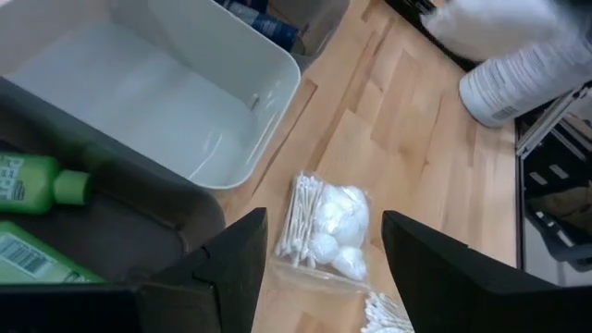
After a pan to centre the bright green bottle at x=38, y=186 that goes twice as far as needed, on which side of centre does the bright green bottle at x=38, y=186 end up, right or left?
right
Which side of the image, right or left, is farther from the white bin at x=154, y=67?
right
